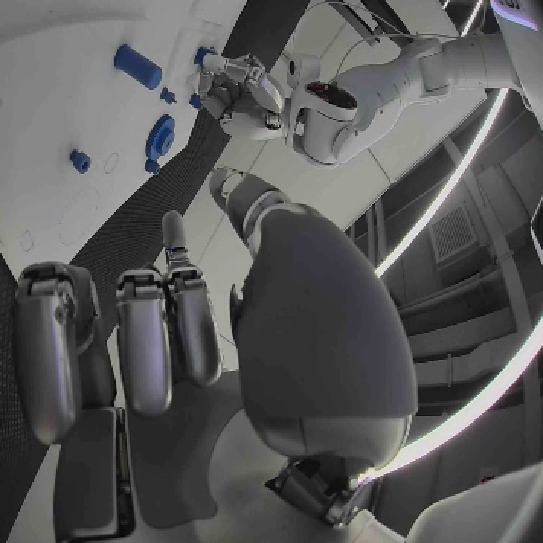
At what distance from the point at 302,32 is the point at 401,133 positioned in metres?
0.906

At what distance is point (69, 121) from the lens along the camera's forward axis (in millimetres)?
84

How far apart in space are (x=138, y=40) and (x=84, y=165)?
101mm

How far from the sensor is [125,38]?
90mm

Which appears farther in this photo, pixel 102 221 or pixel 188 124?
pixel 188 124

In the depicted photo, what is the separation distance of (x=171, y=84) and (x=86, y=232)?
197mm

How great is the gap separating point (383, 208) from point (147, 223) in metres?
3.208

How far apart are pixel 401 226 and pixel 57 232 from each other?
3435mm

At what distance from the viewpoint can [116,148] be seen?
0.561 ft

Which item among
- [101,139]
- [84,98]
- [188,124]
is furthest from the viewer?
[188,124]

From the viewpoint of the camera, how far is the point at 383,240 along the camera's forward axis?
8.915 feet

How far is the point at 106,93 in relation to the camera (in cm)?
10.7

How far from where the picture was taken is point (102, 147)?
144 mm

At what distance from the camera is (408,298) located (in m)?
2.779

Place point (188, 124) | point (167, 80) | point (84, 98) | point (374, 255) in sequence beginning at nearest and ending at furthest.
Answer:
point (84, 98)
point (167, 80)
point (188, 124)
point (374, 255)

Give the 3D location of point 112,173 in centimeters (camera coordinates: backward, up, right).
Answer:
(-18.7, 9.6, -19.0)

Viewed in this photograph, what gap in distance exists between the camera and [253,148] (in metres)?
1.546

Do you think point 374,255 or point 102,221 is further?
point 374,255

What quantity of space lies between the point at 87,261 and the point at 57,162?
0.637 ft

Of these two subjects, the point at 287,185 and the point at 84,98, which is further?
the point at 287,185

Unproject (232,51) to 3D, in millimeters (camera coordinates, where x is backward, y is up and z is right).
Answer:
(-344, 388, -67)

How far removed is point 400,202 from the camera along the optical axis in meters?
2.779

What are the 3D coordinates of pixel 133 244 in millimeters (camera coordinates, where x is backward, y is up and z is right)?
(-436, 51, -344)
